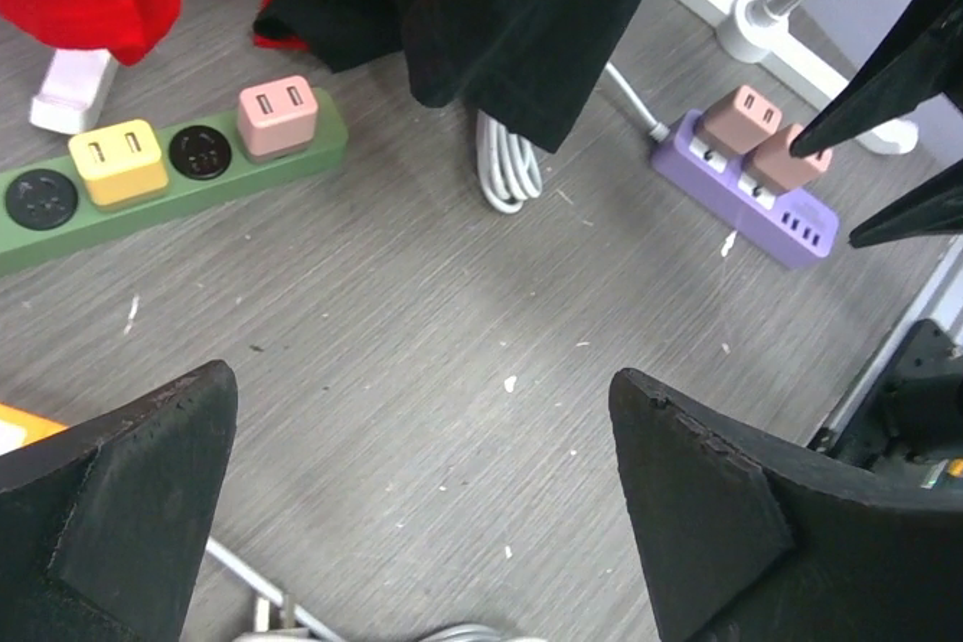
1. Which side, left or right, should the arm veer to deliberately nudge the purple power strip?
right
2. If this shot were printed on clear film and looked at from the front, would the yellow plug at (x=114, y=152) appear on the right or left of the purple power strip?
left
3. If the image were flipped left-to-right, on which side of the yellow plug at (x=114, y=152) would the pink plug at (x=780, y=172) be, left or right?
left
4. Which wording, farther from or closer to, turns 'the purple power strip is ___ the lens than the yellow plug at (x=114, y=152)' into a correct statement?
farther from
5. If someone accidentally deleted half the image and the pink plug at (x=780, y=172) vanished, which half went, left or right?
right
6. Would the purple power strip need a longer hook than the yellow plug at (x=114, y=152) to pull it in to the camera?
yes
